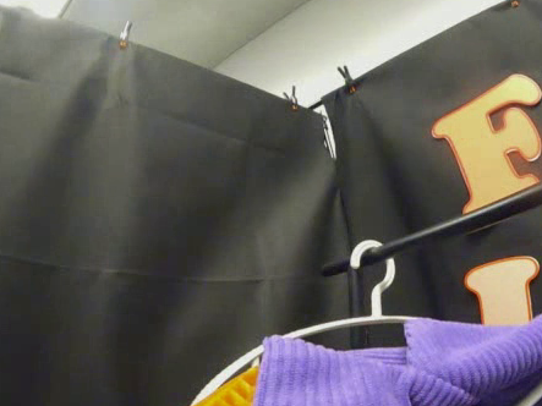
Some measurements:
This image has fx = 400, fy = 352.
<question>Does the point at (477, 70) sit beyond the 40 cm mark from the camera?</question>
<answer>yes</answer>
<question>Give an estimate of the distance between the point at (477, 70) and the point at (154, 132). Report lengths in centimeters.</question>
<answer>78.2 cm</answer>
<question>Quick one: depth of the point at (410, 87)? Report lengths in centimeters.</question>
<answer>96.7 cm</answer>
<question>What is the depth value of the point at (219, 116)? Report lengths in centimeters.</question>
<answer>96.0 cm</answer>
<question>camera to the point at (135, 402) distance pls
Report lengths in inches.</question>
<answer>21.3 in</answer>
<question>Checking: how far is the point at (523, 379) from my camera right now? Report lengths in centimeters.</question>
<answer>10.7 cm</answer>
